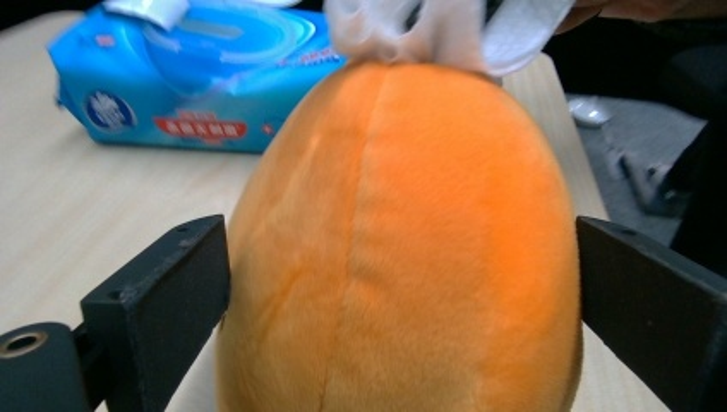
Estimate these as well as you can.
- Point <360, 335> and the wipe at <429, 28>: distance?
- 0.087 m
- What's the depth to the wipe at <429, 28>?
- 0.108 m
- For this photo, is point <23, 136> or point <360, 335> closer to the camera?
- point <360, 335>
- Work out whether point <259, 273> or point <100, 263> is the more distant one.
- point <100, 263>
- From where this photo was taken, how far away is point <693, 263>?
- 0.071 m
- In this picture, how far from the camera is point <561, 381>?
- 0.074 m
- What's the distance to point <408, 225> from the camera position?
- 0.075 m
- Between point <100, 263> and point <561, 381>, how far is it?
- 0.216 m
